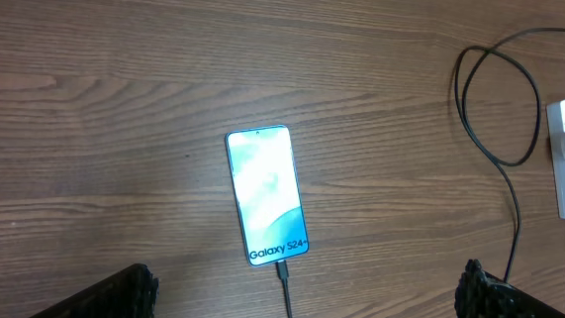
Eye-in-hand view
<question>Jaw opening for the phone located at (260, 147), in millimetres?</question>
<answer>approx. 74 millimetres</answer>
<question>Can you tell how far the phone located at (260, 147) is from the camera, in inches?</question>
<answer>approx. 15.0 inches</answer>
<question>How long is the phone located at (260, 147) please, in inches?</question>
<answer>approx. 6.1 inches</answer>
